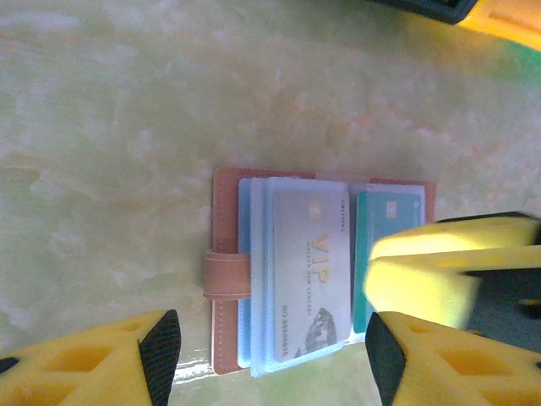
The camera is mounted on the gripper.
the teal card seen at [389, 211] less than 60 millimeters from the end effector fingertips Nope.
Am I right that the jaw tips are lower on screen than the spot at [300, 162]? Yep.
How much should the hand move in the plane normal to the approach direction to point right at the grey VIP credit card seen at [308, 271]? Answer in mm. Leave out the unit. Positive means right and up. [18, -45]
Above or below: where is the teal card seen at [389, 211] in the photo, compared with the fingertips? Above.
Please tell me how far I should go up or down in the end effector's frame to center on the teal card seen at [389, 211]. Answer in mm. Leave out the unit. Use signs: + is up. -34
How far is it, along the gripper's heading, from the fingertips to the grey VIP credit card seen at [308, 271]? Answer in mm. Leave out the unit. 68
